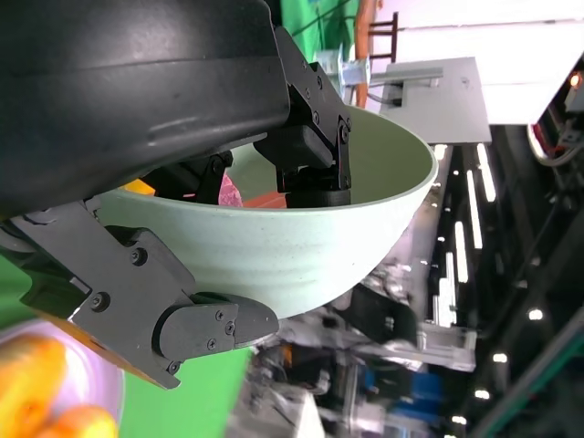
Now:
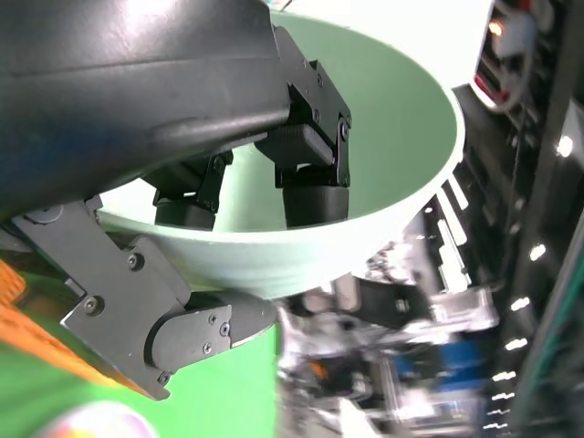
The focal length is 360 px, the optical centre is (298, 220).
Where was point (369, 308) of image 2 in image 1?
[357, 313]
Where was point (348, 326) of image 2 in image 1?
[331, 324]
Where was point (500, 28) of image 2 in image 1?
[578, 82]
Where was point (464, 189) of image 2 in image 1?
[484, 230]
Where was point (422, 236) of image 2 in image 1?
[426, 262]
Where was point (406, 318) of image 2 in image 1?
[390, 335]
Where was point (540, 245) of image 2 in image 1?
[542, 309]
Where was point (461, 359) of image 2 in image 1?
[425, 391]
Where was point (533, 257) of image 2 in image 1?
[531, 318]
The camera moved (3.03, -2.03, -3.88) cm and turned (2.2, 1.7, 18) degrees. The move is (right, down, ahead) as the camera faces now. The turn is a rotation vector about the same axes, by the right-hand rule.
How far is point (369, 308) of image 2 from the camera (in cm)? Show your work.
Match in image 1: (357, 313)
Lens distortion: small
Without the rotation = (357, 313) rotated by (-2.2, -1.7, -18) degrees = (375, 306)
Parallax in x = 375 - 369 = 6 px, too small to triangulate
Depth by eye ≈ 204.3 cm
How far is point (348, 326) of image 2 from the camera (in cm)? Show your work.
Match in image 1: (331, 324)
Lens distortion: small
Without the rotation = (331, 324) rotated by (-2.2, -1.7, -18) degrees = (354, 325)
Parallax in x = 354 - 348 = 6 px, too small to triangulate
Depth by eye ≈ 250.9 cm
